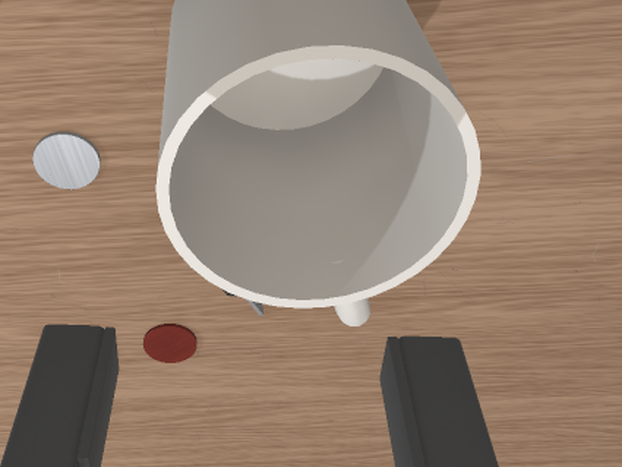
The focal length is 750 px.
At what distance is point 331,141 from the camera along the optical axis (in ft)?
0.831

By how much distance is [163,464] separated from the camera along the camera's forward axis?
39.0 cm

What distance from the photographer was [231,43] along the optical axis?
6.50 inches

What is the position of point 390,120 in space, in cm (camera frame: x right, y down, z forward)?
(2.4, -3.5, 23.6)

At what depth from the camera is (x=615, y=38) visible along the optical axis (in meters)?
0.261

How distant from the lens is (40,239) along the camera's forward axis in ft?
0.943

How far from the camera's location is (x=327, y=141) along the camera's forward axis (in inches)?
10.01

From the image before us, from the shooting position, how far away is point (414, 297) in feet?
1.082

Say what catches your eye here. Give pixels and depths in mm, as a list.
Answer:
- coin (66, 160): 263 mm
- mug (308, 135): 260 mm

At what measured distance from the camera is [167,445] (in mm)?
380

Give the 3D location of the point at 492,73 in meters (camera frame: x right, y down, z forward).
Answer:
(0.061, -0.055, 0.264)
